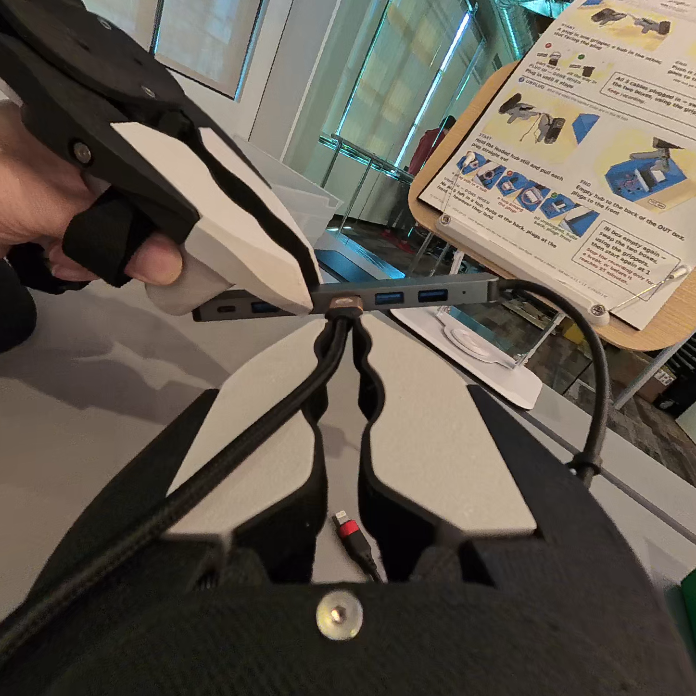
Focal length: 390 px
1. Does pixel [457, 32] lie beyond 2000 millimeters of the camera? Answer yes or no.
yes
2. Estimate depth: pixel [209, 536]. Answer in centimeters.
6.4 centimeters
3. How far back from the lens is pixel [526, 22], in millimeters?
4368 millimeters
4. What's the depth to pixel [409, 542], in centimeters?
7.0 centimeters
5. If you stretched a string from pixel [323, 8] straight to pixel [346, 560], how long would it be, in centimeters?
367.2 centimeters
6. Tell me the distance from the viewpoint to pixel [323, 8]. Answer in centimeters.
280.9 centimeters
